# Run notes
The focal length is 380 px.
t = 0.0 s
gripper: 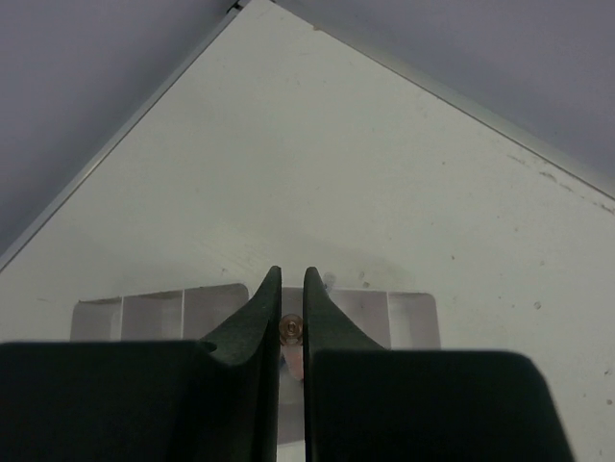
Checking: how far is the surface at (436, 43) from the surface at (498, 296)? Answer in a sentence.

The distance from the surface at (436, 43) to the surface at (498, 296) is 0.294 m.

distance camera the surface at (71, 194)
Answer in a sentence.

The distance between the lens and the surface at (71, 194) is 0.390 m.

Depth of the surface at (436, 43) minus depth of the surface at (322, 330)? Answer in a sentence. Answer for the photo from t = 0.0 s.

Taking the surface at (322, 330) as the reference, the surface at (436, 43) is farther away by 0.348 m.

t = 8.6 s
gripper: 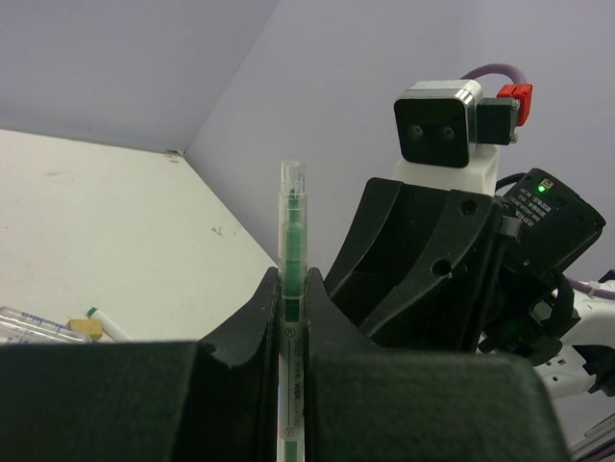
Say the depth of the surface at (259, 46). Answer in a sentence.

From the lens, the surface at (259, 46) is about 0.879 m away.

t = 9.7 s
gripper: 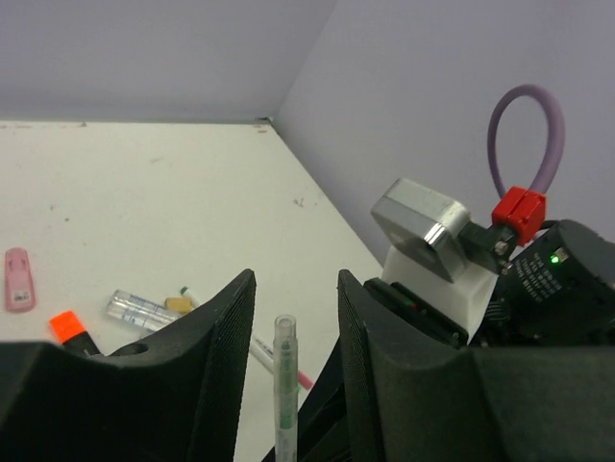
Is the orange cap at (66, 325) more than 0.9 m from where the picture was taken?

no

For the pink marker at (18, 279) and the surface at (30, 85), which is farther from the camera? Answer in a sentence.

Given the pink marker at (18, 279) and the surface at (30, 85), the farther one from the lens is the surface at (30, 85).

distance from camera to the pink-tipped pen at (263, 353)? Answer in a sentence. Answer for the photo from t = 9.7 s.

The depth of the pink-tipped pen at (263, 353) is 0.533 m.

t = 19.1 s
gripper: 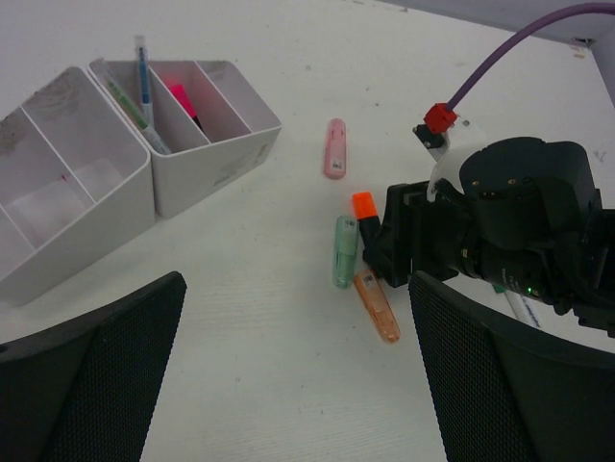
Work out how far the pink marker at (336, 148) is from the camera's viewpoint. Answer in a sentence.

Measured from the camera, the pink marker at (336, 148) is 0.469 m away.

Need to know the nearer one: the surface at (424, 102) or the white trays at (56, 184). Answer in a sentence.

The surface at (424, 102) and the white trays at (56, 184) differ in depth, and the closer of them is the white trays at (56, 184).

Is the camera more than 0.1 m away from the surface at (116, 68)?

yes

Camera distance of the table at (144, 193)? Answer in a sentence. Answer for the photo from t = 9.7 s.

The camera is separated from the table at (144, 193) by 0.621 m.

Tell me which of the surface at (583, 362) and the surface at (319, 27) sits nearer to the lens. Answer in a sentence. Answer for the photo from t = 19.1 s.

In the depth comparison of the surface at (583, 362) and the surface at (319, 27), the closer one is the surface at (583, 362).

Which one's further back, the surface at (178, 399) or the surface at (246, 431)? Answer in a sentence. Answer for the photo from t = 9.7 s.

Of the surface at (178, 399) and the surface at (246, 431), the camera is farther from the surface at (246, 431).

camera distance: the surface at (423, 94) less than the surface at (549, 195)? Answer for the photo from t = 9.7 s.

no

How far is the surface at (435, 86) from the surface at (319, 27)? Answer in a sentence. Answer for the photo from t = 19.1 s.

The distance of the surface at (435, 86) from the surface at (319, 27) is about 0.198 m.

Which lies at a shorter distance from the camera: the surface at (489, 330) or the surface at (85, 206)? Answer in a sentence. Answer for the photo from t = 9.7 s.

Between the surface at (489, 330) and the surface at (85, 206), the one closer to the camera is the surface at (489, 330).

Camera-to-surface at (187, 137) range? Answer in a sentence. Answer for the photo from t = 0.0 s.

The depth of the surface at (187, 137) is 0.415 m.

